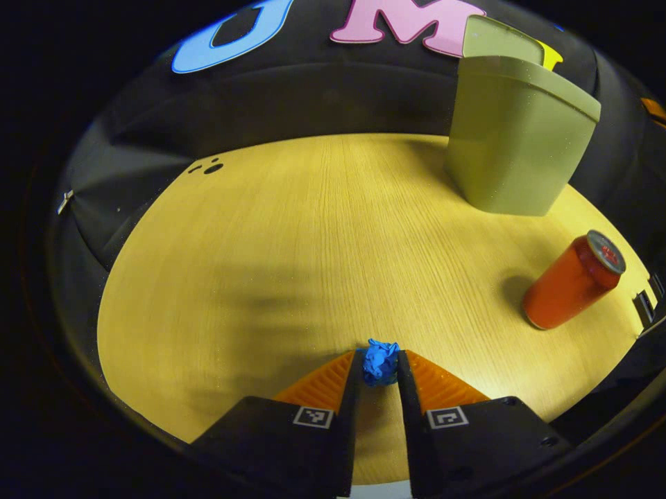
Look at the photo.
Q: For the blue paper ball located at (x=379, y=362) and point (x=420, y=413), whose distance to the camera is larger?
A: blue paper ball located at (x=379, y=362)
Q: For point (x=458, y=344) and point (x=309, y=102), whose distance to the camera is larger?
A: point (x=309, y=102)
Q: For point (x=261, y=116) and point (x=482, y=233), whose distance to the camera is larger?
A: point (x=261, y=116)
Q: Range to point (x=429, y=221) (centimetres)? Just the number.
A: 24.8
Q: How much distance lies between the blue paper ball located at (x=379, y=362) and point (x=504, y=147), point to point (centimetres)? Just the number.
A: 28.2
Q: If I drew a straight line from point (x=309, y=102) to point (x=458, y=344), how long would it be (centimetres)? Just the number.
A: 56.1
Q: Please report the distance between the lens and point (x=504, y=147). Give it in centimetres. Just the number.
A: 17.5
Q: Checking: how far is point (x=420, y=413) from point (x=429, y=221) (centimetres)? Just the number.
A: 23.7
